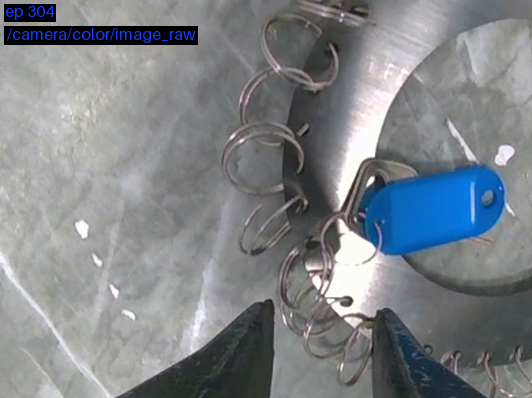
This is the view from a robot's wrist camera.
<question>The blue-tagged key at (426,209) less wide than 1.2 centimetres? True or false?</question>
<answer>False</answer>
